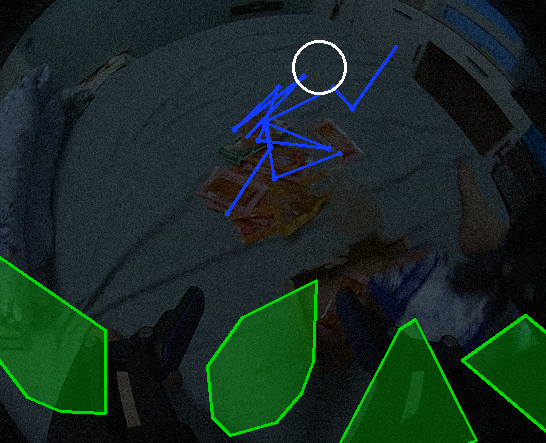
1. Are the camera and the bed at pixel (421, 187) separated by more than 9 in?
yes
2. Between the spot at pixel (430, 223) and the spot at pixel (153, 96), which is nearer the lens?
the spot at pixel (430, 223)
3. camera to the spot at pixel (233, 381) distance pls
~10.2 in
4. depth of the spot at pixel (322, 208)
~12.8 in
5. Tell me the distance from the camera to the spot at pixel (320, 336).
~10.6 in
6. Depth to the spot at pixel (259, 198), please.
~12.6 in
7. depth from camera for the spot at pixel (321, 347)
~10.5 in
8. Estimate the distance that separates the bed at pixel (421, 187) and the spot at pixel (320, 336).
~13.1 in
